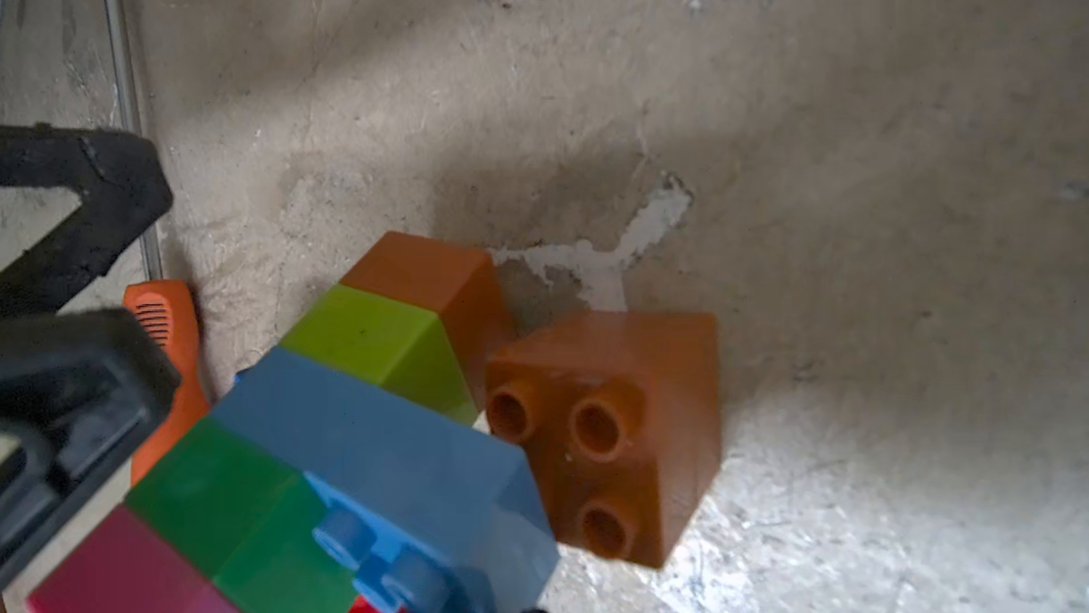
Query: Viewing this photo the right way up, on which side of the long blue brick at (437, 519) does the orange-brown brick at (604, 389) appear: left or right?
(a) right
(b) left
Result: a
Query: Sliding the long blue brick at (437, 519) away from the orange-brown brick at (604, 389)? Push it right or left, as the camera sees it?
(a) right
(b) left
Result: b
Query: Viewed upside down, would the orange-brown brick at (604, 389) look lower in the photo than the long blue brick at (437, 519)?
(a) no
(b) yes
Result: b
